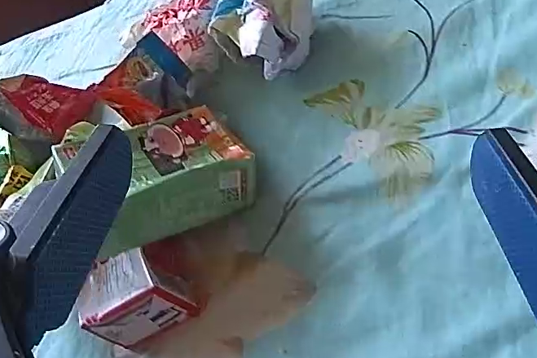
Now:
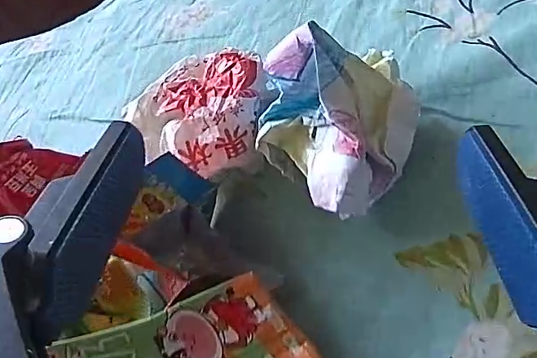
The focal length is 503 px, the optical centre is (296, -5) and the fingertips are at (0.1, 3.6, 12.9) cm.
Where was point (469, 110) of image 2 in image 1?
[354, 12]
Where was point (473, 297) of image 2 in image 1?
[354, 116]
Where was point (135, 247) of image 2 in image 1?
[130, 92]
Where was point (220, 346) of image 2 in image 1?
[181, 146]
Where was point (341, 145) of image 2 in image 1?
[258, 15]
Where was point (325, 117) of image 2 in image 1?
[249, 3]
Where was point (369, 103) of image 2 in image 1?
[280, 0]
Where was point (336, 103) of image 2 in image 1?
out of view
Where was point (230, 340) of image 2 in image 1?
[188, 142]
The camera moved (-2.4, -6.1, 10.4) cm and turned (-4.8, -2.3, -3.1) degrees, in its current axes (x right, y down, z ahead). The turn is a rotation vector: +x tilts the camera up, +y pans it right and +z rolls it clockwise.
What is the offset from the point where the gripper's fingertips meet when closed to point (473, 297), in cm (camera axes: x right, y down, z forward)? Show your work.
Match in image 1: (354, 116)
Lens distortion: too large to triangulate
Estimated depth: about 13.9 cm
Right of the camera: about 5.9 cm
Down from the camera: about 10.1 cm
From the fingertips = (right, down, depth) - fingertips = (5.9, 10.1, 13.9) - (0.1, 3.6, 12.9) = (5.8, 6.5, 1.0) cm
Between the fingers? no
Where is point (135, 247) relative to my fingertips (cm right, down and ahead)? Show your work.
Match in image 1: (130, 92)
Lens distortion: too large to triangulate
Estimated depth: about 14.8 cm
Right of the camera: about -5.4 cm
Down from the camera: about 8.5 cm
From the fingertips = (right, down, depth) - fingertips = (-5.4, 8.5, 14.8) - (0.1, 3.6, 12.9) = (-5.5, 4.9, 1.9) cm
Between the fingers? no
